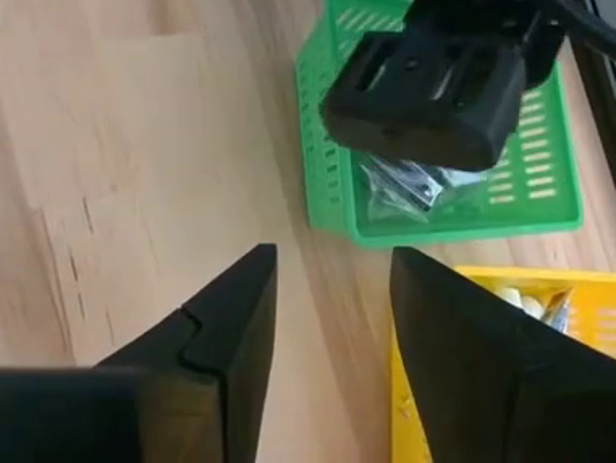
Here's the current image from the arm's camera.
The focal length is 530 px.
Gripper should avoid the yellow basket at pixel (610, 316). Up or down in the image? up
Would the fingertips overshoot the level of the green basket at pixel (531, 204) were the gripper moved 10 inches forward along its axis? Yes.
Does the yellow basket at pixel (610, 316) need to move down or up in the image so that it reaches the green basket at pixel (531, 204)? up
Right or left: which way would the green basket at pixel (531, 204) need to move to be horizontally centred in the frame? left
